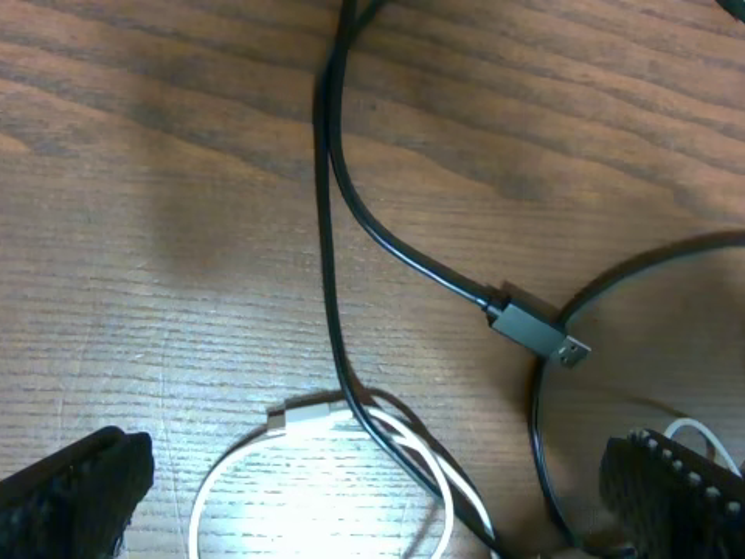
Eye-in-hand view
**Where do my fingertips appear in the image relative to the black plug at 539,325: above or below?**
Below

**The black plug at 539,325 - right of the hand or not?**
Yes

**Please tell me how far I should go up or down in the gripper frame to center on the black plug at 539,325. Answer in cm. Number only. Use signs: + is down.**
2.8

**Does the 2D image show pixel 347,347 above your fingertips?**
Yes

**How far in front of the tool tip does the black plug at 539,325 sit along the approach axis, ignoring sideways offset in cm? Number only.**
9.6

